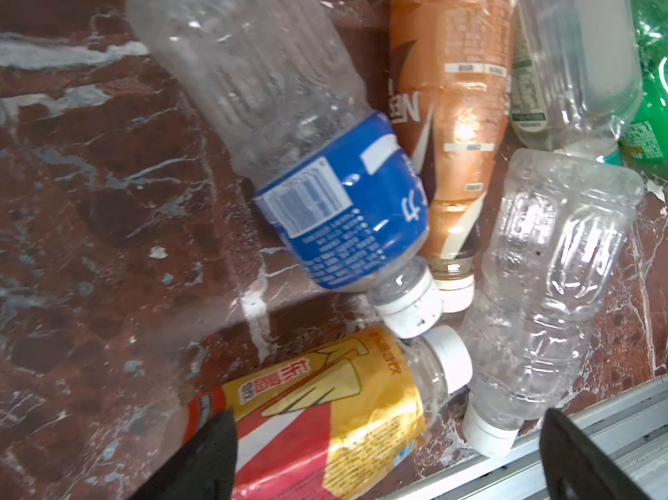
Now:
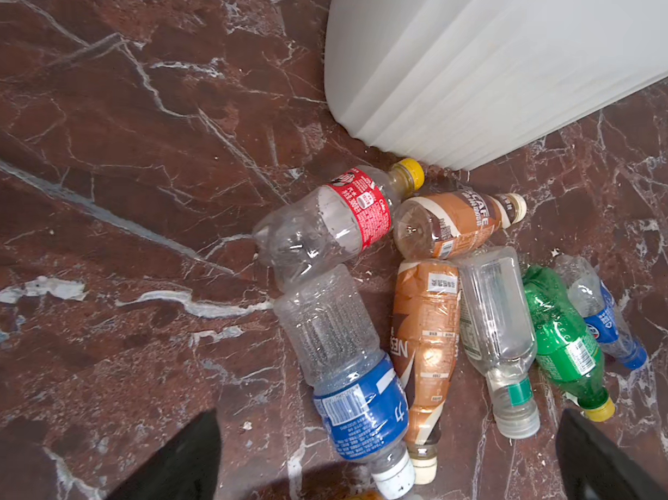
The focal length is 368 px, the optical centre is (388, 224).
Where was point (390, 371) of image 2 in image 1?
[389, 138]
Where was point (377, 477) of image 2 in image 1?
[383, 309]
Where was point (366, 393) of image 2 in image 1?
[341, 172]
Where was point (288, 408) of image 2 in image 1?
[228, 222]
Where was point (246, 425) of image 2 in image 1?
[156, 251]
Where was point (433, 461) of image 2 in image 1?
[468, 280]
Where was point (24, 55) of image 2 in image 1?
out of view
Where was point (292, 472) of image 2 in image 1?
[251, 312]
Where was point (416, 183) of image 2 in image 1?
out of view
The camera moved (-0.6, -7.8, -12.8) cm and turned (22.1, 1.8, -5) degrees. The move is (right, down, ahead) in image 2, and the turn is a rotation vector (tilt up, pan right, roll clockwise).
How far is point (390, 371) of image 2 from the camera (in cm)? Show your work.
Same point in image 1: (389, 138)
Lens distortion: small, but non-square pixels can throw off triangulation
Estimated depth ~ 27.2 cm
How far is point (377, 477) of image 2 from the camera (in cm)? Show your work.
Same point in image 1: (383, 309)
Lens distortion: small, but non-square pixels can throw off triangulation
Estimated depth ~ 26.6 cm
